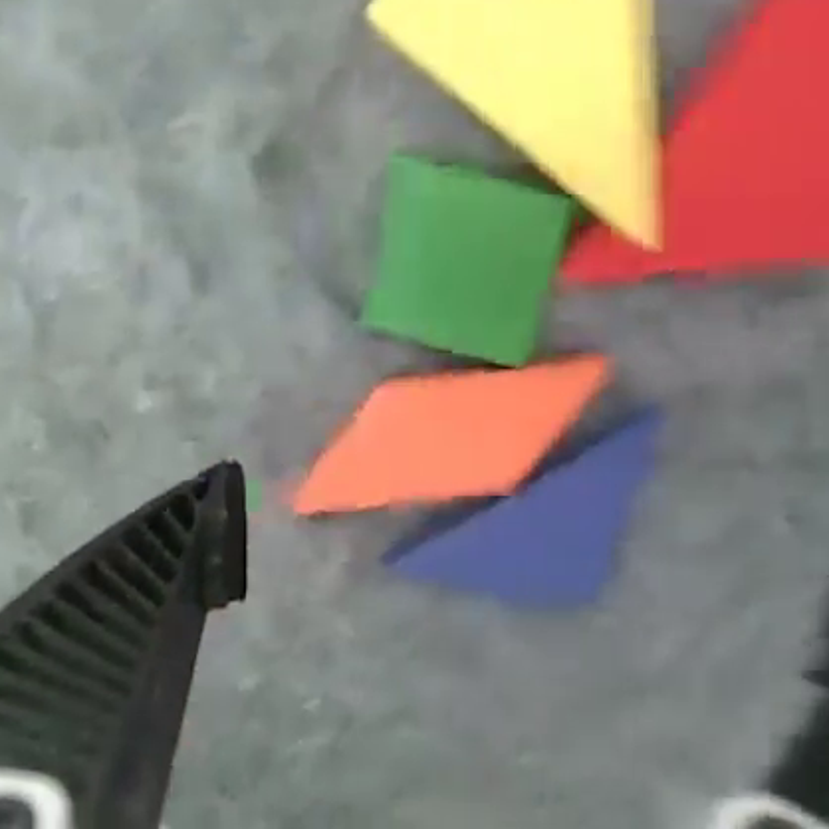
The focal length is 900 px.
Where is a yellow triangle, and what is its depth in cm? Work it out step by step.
Pixel: (550, 16)
Edge pixels: (424, 70), (655, 59)
Size in the image = sqrt((655 - 424)^2 + (70 - 59)^2) = 231 px
True size: about 4.5 cm
Depth = focal length * true size / size in the image = 900 * 4.5 / 231 = 17.5 cm
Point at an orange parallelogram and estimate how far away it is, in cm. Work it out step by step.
Pixel: (445, 431)
Edge pixels: (443, 373), (460, 499)
Size in the image = sqrt((460 - 443)^2 + (499 - 373)^2) = 127 px
True size: about 2.8 cm
Depth = focal length * true size / size in the image = 900 * 2.8 / 127 = 19.8 cm
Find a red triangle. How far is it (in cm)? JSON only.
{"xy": [790, 135], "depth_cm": 17.5}
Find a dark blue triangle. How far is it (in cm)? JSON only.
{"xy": [542, 522], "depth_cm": 19.5}
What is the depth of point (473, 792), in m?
0.224
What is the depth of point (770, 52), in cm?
17.1
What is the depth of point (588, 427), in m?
0.199
